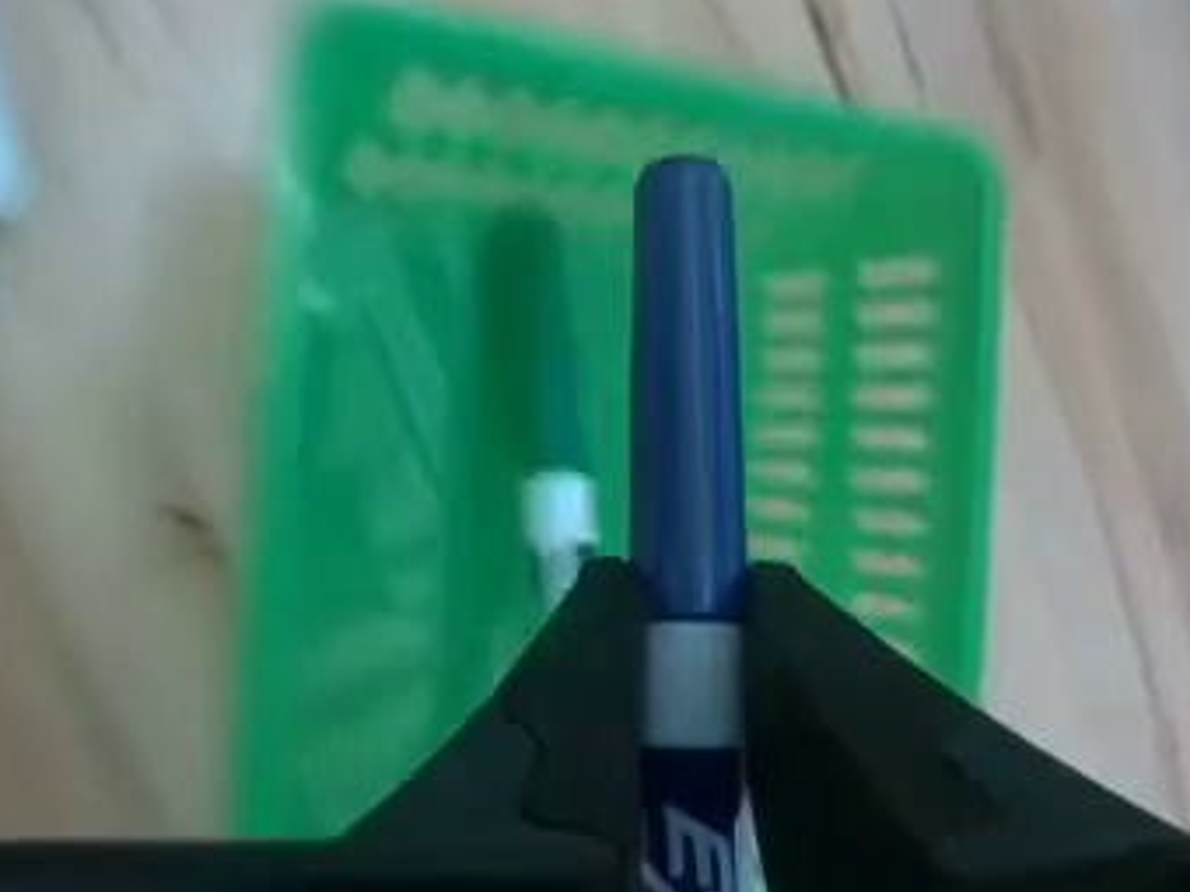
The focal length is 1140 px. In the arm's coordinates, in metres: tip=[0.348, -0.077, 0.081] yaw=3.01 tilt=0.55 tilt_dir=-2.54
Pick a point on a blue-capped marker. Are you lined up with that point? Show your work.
Blue-capped marker: at (680, 404)
Where the gripper would land: (419, 517)
Gap right in the picture ≈ -0.004 m
Gap up in the picture ≈ 0.020 m
Picture right, in the arm's axes = (cos(yaw), sin(yaw)) = (cos(3.01), sin(3.01)) = (-0.991, 0.131)
Picture up, in the arm's axes = (-sin(yaw), cos(yaw)) = (-0.131, -0.991)
Move = gap right × picture right + gap up × picture up = -0.004 × (-0.991, 0.131) + 0.020 × (-0.131, -0.991) = (0.001, -0.020) m
New position = tip + move = (0.348, -0.077) + (0.001, -0.020) = (0.349, -0.097) m
Length of the move = √(0.001² + (-0.020)²) = 0.02002 m
Lined up (within 0.02 m)? 0.02002 ≥ 0.02, so no
